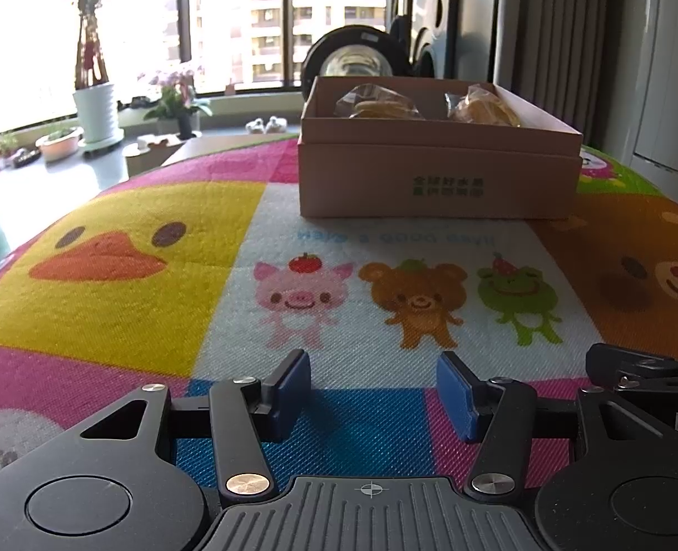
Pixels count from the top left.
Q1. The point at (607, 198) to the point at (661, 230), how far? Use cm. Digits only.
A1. 6.1

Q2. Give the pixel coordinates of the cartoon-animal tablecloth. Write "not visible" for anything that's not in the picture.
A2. (236, 252)

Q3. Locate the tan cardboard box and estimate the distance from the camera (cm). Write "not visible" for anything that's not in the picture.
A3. (439, 171), 25.6 centimetres

